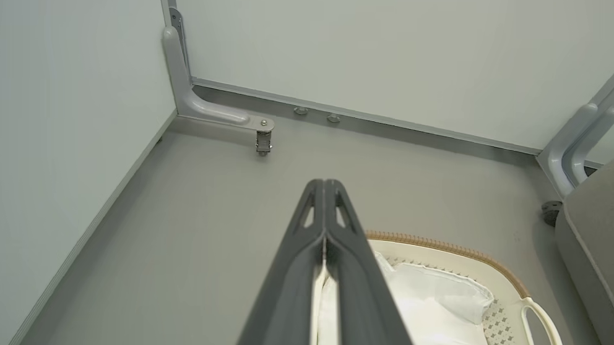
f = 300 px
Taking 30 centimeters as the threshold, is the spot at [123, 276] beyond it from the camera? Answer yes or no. yes
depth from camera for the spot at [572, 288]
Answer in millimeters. about 591 millimeters
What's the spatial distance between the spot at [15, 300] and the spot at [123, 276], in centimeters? about 16.1 centimeters
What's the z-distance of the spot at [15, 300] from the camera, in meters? about 0.338 meters
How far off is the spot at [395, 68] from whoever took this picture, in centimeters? about 67.1 centimeters
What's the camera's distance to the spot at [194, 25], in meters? about 0.655 meters
